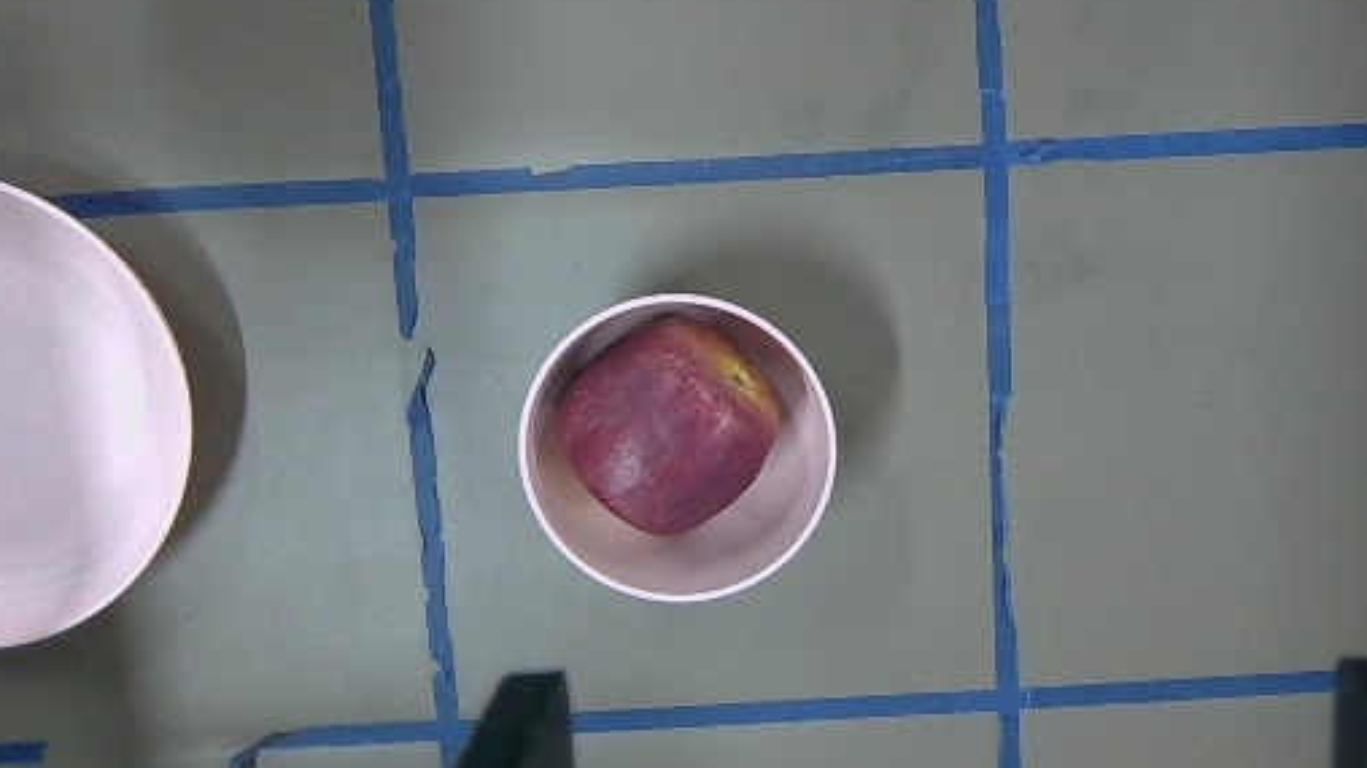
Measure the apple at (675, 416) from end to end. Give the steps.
Actual span ≈ 7.9 cm
Edges: (596, 496), (741, 351)
Span in the image = √((741 − 596)² + (496 − 351)²) = 205 px
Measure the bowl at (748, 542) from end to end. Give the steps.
Actual span ≈ 12.3 cm
Edges: (519, 448), (834, 448)
Span in the image = 834 − 519 = 315 px
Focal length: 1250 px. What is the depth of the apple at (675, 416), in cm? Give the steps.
Depth = focal length × actual span / span in the image = 1250 × 7.9 / 205 = 48.2 cm
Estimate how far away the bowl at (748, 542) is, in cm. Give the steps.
Depth = focal length × actual span / span in the image = 1250 × 12.3 / 315 = 48.8 cm
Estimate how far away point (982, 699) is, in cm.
54.6
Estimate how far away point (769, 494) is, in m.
0.522
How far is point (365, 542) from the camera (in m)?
0.532
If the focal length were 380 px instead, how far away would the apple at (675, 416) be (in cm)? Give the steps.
Depth = focal length × actual span / span in the image = 380 × 7.9 / 205 = 14.6 cm
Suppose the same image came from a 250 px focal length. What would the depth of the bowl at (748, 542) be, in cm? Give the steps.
Depth = focal length × actual span / span in the image = 250 × 12.3 / 315 = 9.8 cm
